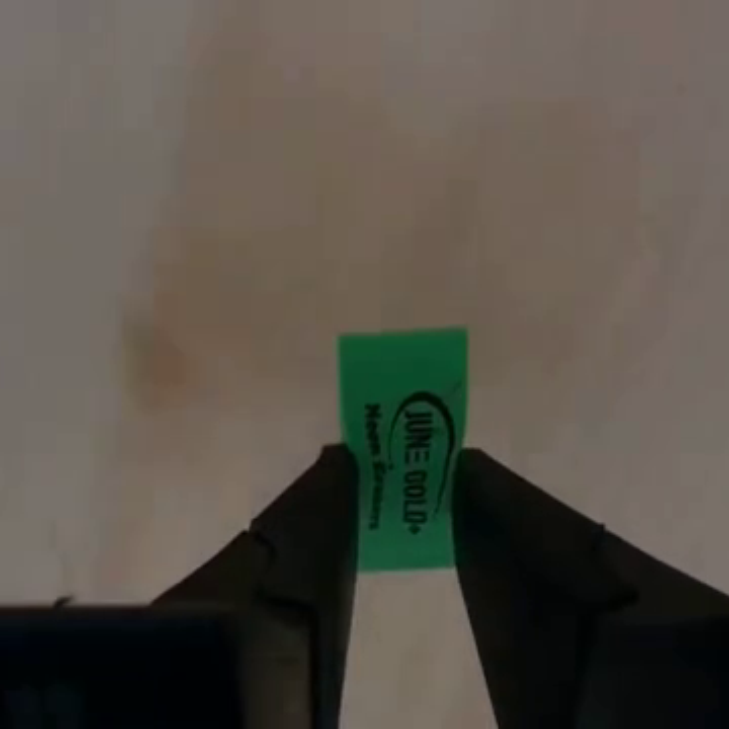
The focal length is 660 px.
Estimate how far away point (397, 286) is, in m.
0.134
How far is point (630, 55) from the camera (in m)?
0.121
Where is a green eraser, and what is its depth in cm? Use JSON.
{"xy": [399, 365], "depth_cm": 10.2}
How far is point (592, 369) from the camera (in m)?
0.142
